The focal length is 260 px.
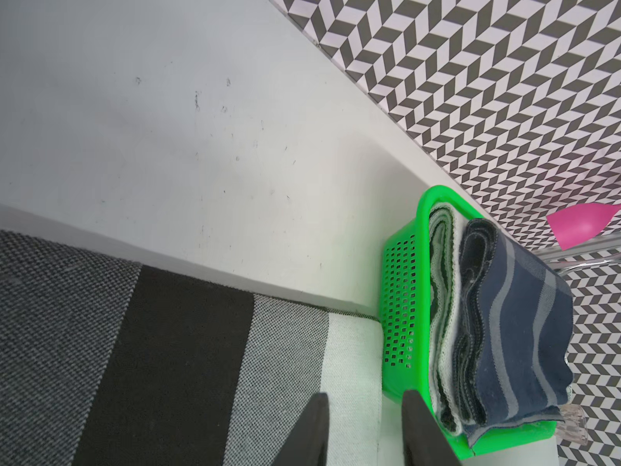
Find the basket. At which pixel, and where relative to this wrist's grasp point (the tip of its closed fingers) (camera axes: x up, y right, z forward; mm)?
[400, 303], offset (-20, 90, 186)

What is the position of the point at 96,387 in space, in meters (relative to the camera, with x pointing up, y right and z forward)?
(-0.085, -0.124, 0.167)

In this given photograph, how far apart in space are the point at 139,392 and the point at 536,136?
644mm

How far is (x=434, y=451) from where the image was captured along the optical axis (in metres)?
0.058

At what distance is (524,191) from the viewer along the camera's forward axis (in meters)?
0.557

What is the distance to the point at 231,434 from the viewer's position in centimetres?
19.7

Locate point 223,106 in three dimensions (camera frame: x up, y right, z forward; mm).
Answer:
(121, -87, 284)

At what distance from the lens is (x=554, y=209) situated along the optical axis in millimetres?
587

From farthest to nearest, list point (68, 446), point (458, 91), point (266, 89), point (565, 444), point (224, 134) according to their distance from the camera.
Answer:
point (565, 444), point (458, 91), point (266, 89), point (224, 134), point (68, 446)

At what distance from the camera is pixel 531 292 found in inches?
12.70

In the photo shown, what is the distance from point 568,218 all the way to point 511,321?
39.4 centimetres

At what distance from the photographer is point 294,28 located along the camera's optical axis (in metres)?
0.377

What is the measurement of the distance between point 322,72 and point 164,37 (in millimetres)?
206

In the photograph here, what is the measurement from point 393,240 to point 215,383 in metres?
0.241

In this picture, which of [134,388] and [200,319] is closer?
[134,388]

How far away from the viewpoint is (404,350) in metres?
0.253

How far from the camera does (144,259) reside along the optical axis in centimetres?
21.8

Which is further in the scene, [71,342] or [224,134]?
[224,134]
